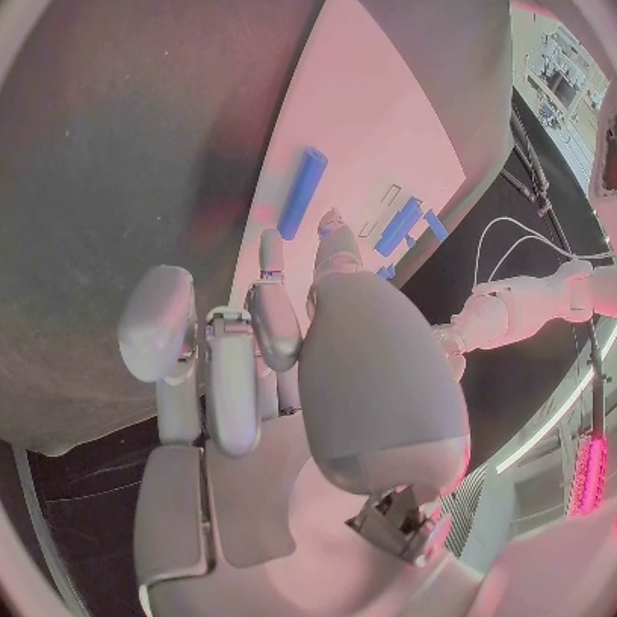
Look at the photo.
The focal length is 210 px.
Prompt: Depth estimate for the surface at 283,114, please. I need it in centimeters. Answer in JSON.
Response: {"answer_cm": 8.0}

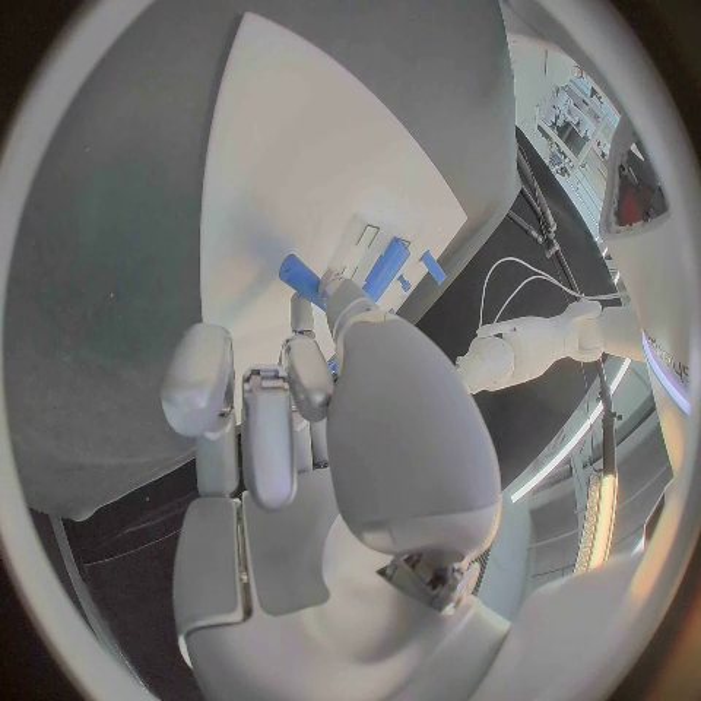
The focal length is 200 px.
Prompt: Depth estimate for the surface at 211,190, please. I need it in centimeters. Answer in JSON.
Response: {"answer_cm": 6.9}

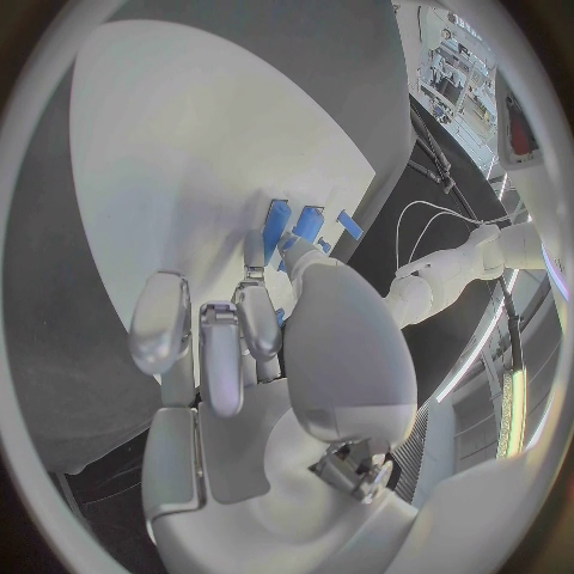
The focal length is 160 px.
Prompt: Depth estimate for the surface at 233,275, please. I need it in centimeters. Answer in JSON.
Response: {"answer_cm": 15.4}

